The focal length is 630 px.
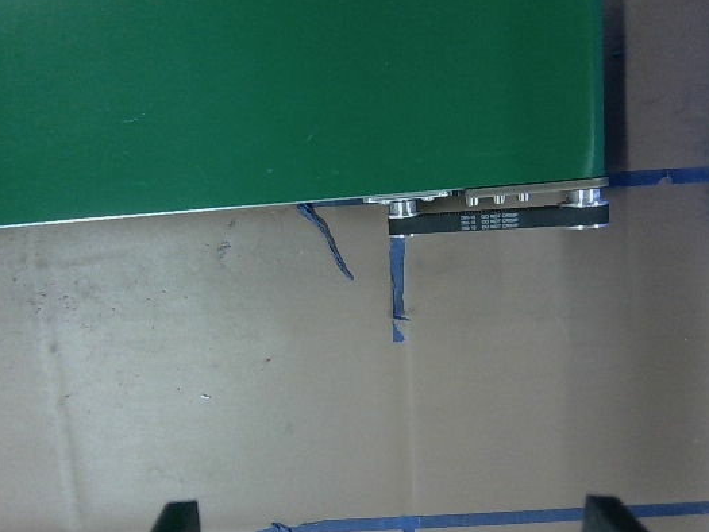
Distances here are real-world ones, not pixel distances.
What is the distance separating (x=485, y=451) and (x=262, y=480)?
16.2 centimetres

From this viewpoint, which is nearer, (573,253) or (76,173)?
(76,173)

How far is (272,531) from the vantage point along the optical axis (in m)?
0.457

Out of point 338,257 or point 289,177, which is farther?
point 338,257

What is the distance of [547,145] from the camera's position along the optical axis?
34.5cm

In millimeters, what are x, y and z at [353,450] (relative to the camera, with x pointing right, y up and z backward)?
(-1, -133, -448)

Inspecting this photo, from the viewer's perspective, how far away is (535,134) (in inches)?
13.56

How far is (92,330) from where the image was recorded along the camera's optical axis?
1.426 feet

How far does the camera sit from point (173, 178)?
0.348 metres

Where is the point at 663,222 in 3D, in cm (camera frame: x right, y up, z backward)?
(20.6, 2.9, -42.3)

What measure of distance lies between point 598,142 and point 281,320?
22.9 cm

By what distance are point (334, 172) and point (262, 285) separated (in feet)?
0.384

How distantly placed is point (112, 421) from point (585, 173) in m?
0.354

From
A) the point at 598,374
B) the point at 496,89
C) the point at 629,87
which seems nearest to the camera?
the point at 496,89

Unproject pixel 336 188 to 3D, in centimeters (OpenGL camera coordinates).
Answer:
(-1.0, 4.3, -34.9)

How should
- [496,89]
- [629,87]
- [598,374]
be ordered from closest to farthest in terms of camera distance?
1. [496,89]
2. [629,87]
3. [598,374]

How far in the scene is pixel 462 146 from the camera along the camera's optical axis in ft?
1.133

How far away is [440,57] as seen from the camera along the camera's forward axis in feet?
1.116

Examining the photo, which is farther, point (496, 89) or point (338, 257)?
point (338, 257)

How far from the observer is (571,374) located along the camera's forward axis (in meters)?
0.439

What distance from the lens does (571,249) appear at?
426mm

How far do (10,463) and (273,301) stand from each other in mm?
231

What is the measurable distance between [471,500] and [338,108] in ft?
0.964
